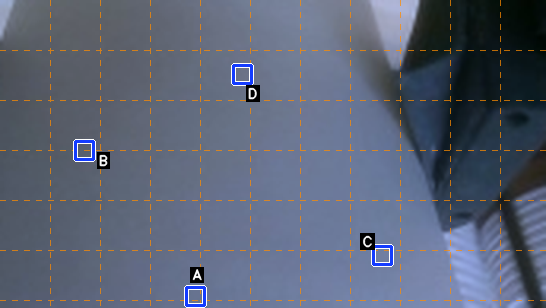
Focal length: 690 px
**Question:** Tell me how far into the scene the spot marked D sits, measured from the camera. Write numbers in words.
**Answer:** seven centimetres

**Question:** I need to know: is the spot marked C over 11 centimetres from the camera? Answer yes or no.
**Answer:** no

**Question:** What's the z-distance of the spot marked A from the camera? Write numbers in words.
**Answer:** five centimetres

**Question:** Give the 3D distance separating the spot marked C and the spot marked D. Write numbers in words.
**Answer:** two centimetres

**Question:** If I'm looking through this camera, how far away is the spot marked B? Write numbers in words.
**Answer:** six centimetres

